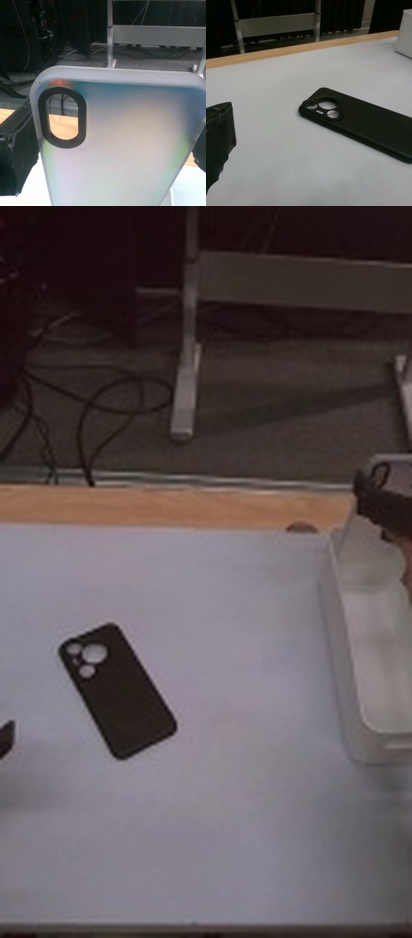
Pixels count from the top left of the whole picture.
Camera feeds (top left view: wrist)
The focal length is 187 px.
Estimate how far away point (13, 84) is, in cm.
154.8
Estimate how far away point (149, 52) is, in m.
1.922
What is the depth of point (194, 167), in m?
0.302
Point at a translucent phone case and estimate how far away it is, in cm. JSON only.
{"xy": [123, 142], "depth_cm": 7.6}
